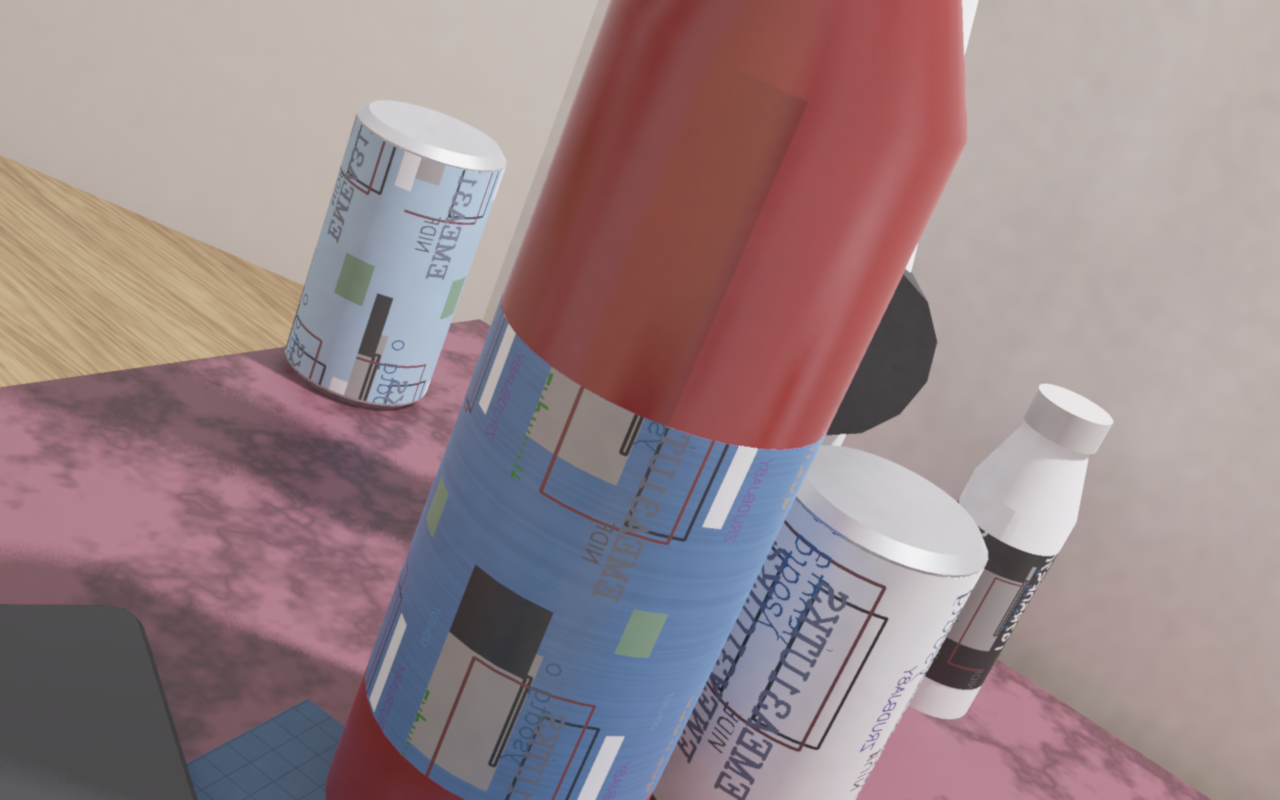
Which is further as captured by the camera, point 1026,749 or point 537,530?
point 1026,749

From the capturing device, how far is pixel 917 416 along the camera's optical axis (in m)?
0.648

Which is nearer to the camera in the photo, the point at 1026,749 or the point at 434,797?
the point at 434,797

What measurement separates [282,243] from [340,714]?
2.704m

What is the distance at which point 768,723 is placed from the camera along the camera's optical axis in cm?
40.6

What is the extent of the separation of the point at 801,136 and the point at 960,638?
1.025 feet

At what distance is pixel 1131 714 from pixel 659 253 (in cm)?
42.0

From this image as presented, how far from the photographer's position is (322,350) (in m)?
0.596

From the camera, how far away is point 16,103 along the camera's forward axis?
2.994m

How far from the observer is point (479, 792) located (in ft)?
1.140

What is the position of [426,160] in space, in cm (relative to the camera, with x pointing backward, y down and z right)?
(-56.0, -9.7, -8.6)

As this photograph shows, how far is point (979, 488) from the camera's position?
20.93 inches

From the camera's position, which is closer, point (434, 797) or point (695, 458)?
point (695, 458)

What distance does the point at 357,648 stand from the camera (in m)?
0.455

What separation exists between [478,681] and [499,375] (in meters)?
0.076

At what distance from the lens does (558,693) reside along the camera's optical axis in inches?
13.18

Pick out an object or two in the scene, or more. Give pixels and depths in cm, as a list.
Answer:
- can (393,254): 57.6 cm

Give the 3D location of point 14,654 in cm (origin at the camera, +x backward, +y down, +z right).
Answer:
(-38.1, 7.0, -17.2)
